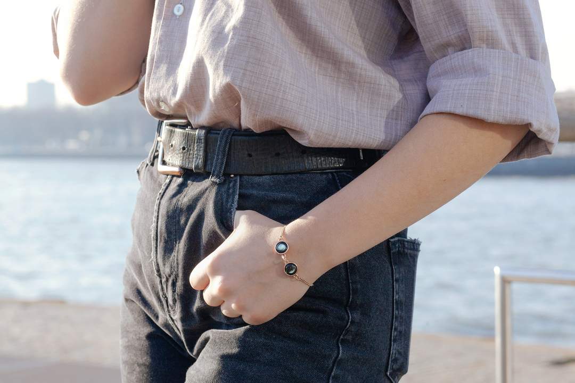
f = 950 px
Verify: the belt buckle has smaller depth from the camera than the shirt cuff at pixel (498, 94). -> nope
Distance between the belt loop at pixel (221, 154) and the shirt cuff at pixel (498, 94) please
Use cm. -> 28.8cm
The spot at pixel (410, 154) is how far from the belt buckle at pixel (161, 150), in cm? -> 31.1cm
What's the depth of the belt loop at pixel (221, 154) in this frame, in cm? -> 99.2cm
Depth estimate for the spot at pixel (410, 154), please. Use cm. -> 92.5cm
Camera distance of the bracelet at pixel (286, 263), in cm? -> 91.8cm
